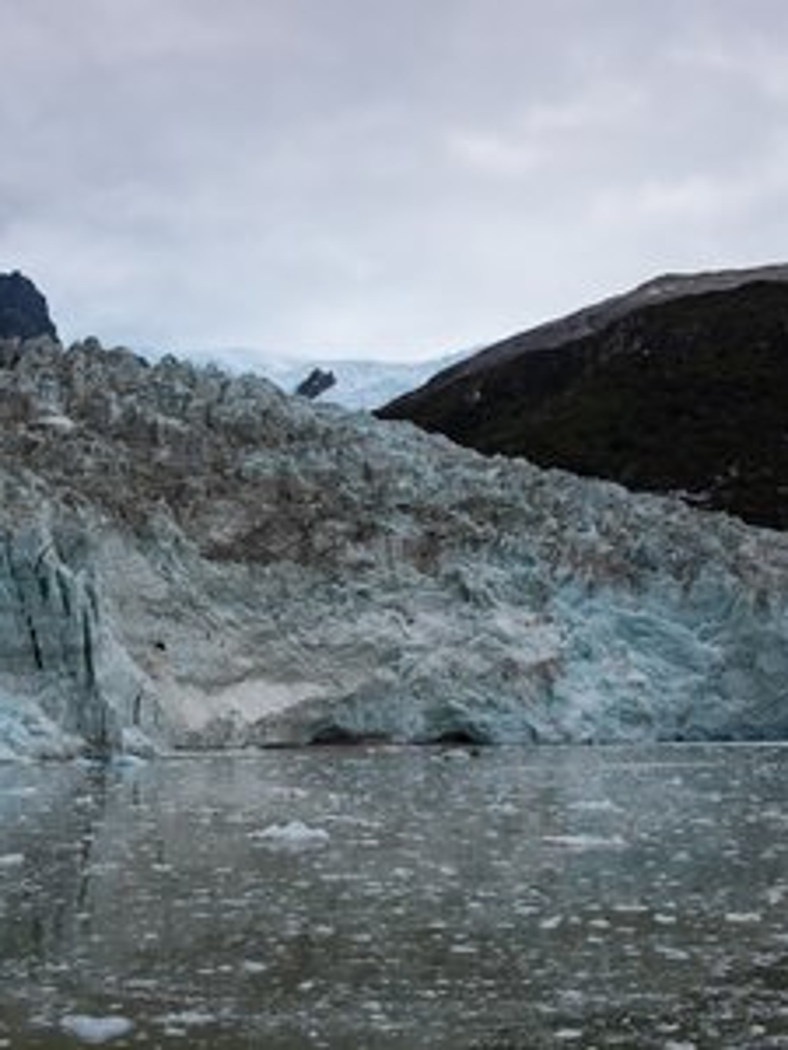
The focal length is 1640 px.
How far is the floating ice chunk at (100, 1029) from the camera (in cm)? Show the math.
Edges: (59, 1025), (132, 1027)
Real size ≈ 29.5 cm
Size in pixels = sqrt((132 - 59)^2 + (1027 - 1025)^2) = 73 px
Depth = focal length * real size / size in pixels = 1640 * 29.5 / 73 = 662.7 cm
